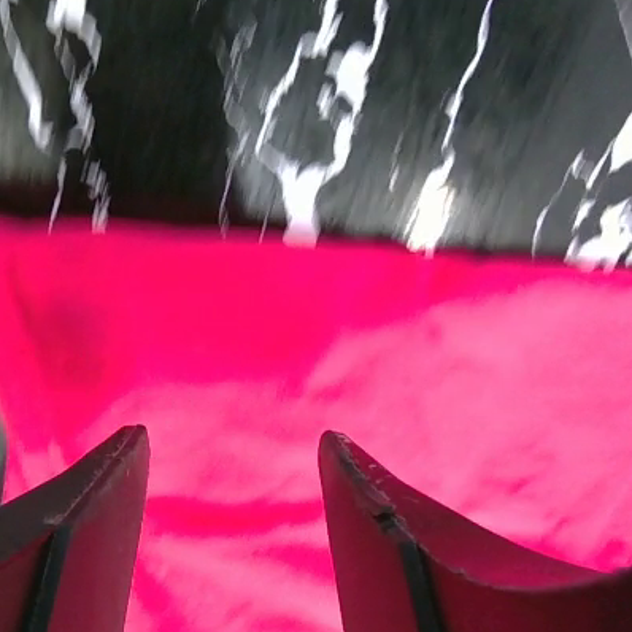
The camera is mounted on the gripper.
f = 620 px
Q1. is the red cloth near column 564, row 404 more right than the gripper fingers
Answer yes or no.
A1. Yes

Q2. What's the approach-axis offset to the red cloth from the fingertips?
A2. Roughly 4.3 centimeters

